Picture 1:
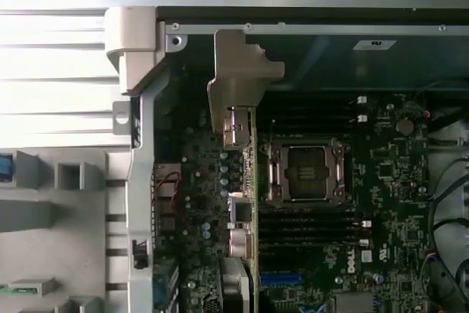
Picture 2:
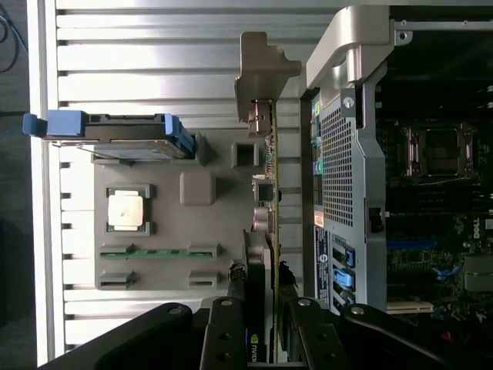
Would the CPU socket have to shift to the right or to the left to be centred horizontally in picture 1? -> left
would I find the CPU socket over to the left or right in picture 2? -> right
